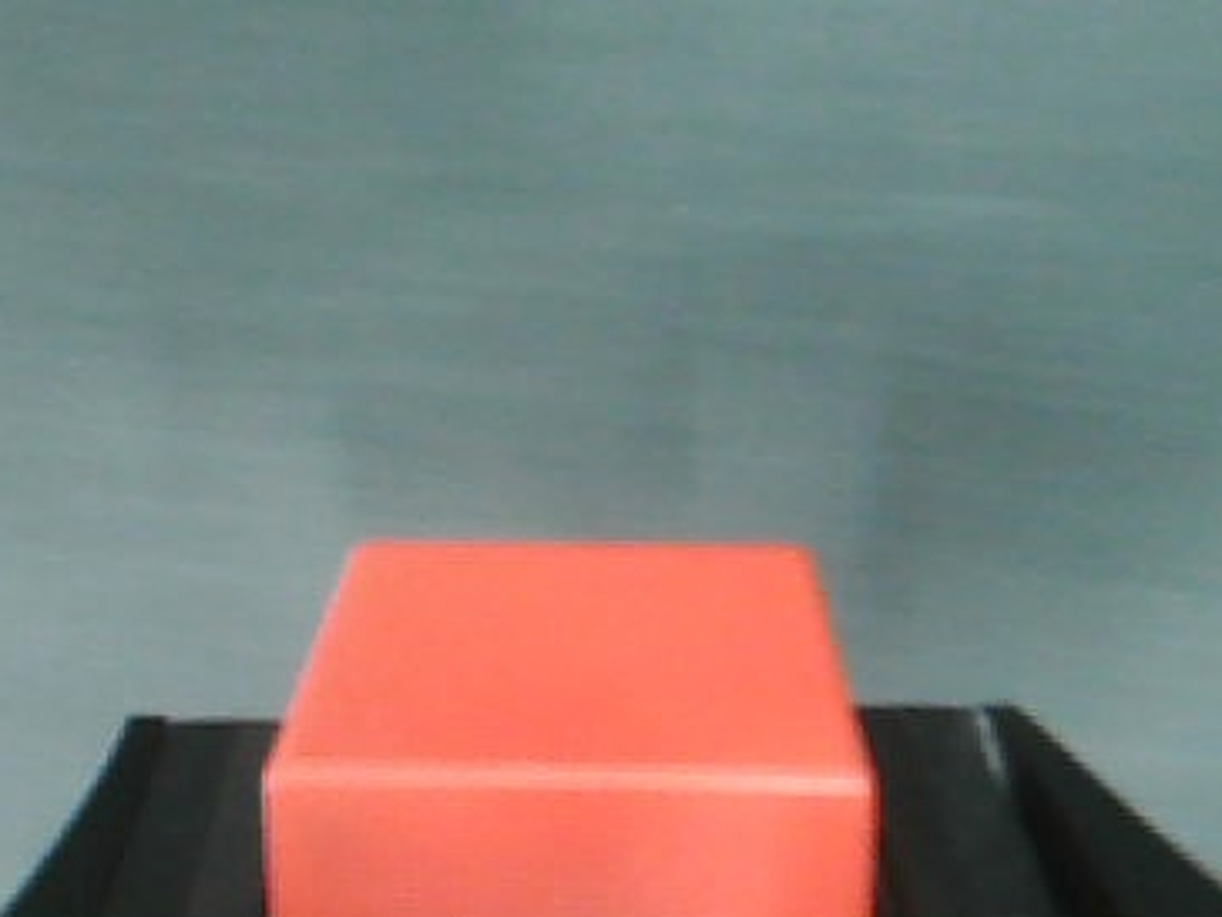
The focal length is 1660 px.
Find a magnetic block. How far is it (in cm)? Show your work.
Pixel: (572, 784)
Endpoints: (270, 890), (871, 890)
Size in pixels = 871 - 270 = 601 px
True size ≈ 3.4 cm
Distance = focal length · true size / size in pixels = 1660 · 3.4 / 601 = 9.4 cm
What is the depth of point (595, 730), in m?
0.097
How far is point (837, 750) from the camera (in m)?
0.094
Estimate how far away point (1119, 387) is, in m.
0.153
